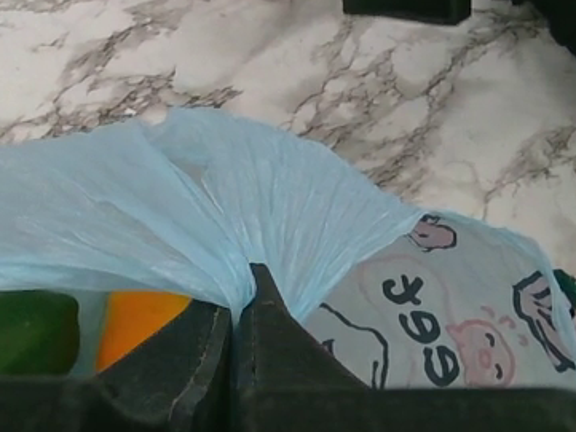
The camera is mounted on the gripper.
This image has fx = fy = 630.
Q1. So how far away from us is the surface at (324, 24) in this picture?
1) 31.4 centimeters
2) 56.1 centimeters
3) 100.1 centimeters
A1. 2) 56.1 centimeters

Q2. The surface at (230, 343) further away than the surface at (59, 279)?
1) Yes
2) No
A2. 2) No

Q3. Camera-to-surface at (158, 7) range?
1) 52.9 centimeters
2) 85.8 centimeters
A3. 1) 52.9 centimeters

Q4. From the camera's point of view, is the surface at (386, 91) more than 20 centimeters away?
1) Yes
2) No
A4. 1) Yes

